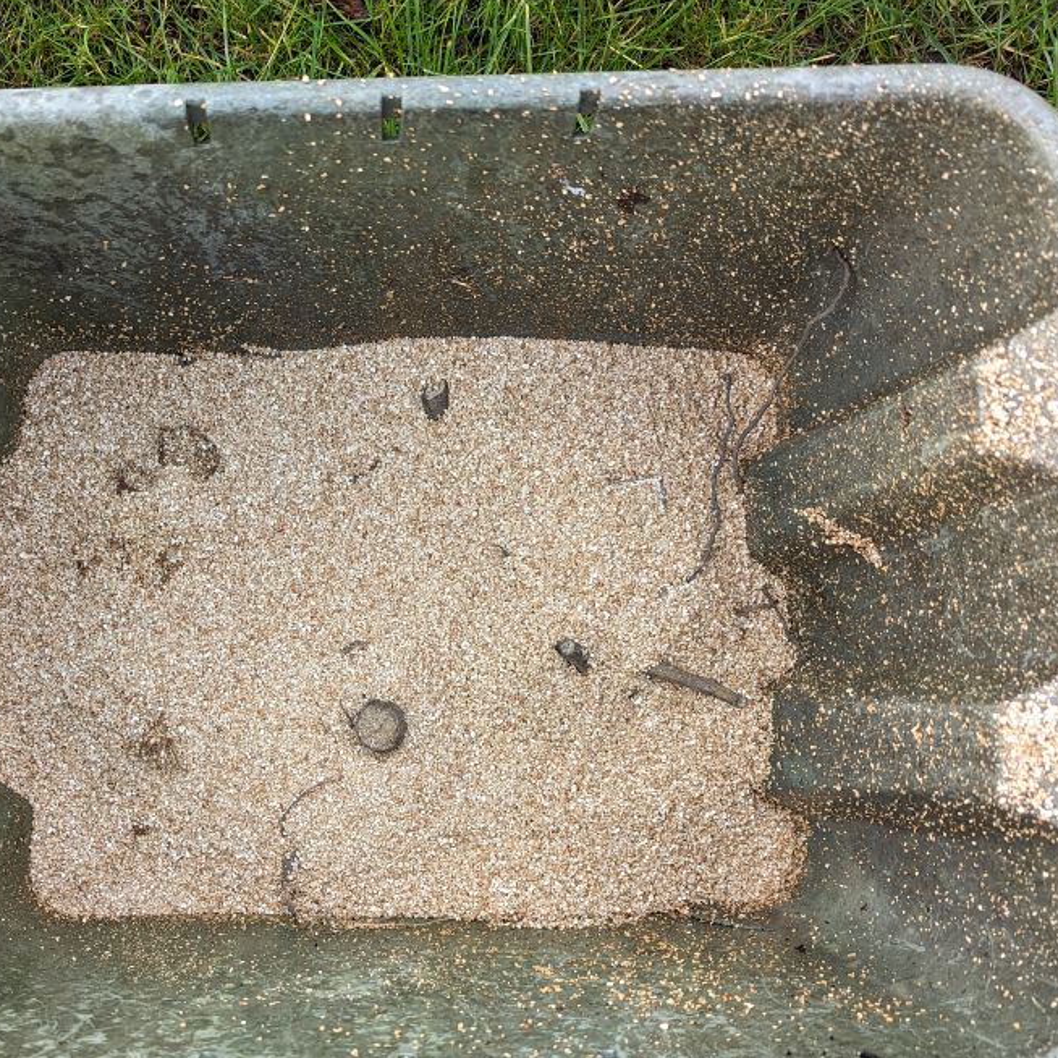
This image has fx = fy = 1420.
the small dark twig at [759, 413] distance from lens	66.9 cm.
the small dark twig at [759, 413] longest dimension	17.4 cm.
